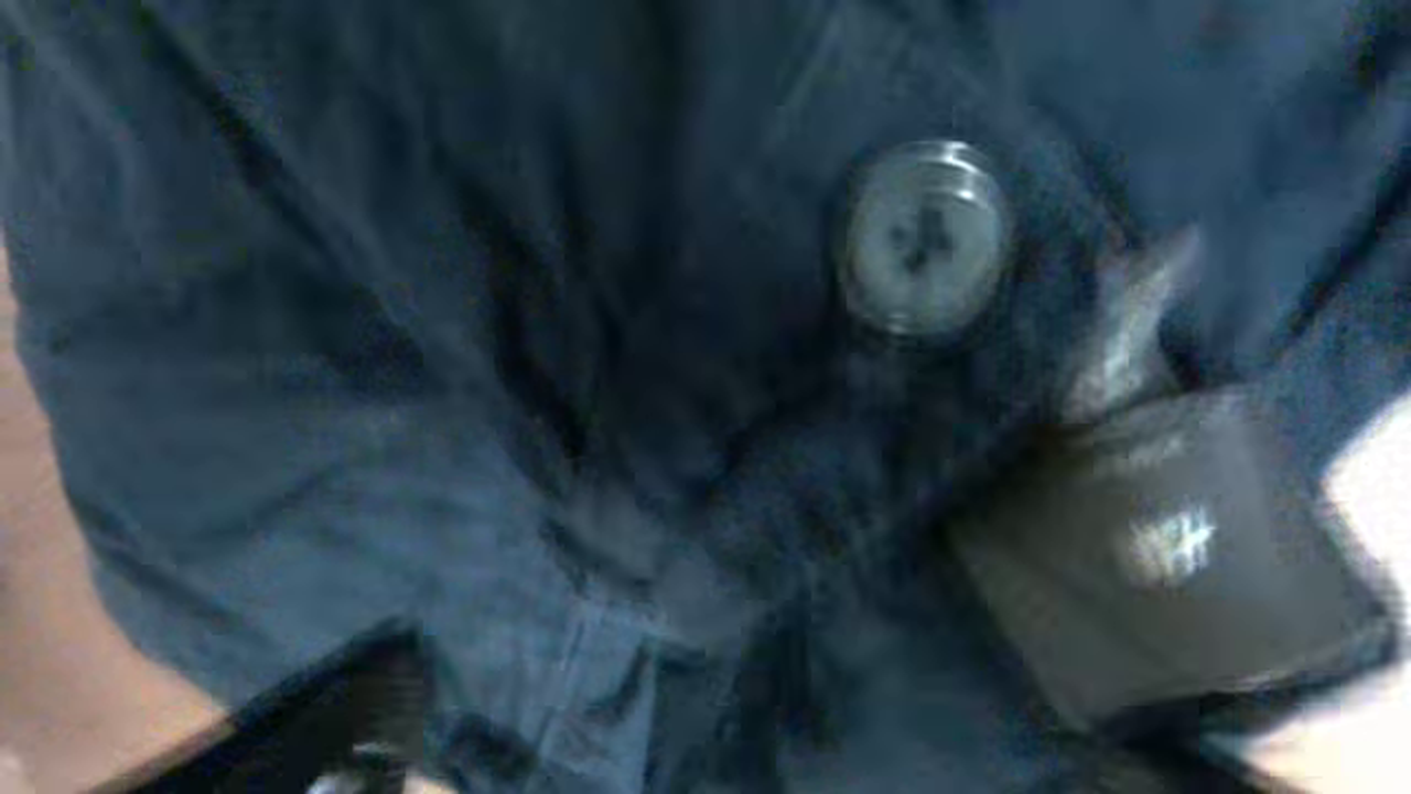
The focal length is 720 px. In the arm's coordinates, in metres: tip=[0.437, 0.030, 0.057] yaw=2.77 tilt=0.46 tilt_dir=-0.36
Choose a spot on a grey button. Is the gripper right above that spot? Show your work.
Grey button: at (922, 232)
Going straight down, the gripper lands at: (822, 470)
Gap right in the picture ≈ 0.011 m
Gap up in the picture ≈ 0.045 m
Picture right, in the arm's axes = (cos(yaw), sin(yaw)) = (cos(2.77), sin(2.77)) = (-0.932, 0.363)
Picture up, in the arm's axes = (-sin(yaw), cos(yaw)) = (-0.363, -0.932)
Move = gap right × picture right + gap up × picture up = 0.011 × (-0.932, 0.363) + 0.045 × (-0.363, -0.932) = (-0.027, -0.038) m
Goal = tip + move = (0.437, 0.030) + (-0.027, -0.038) = (0.410, -0.008) m
Distance to move = √((-0.027)² + (-0.038)²) = 0.047 m
Lined up (within 0.02 m)? 0.047 ≥ 0.02, so no
